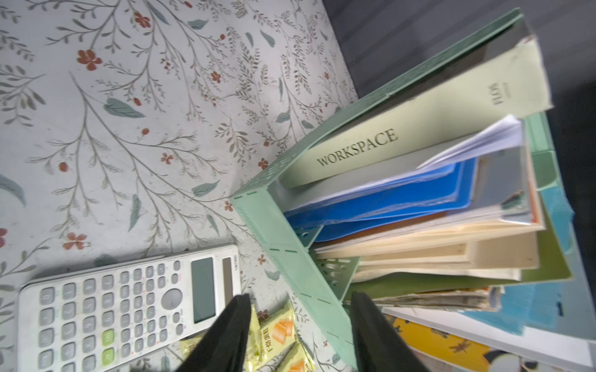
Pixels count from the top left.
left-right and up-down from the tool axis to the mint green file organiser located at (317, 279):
right: 2.4 centimeters; down: 11.4 centimeters
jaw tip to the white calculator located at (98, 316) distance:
19.2 centimeters
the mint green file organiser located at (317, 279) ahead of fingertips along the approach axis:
10.9 centimeters
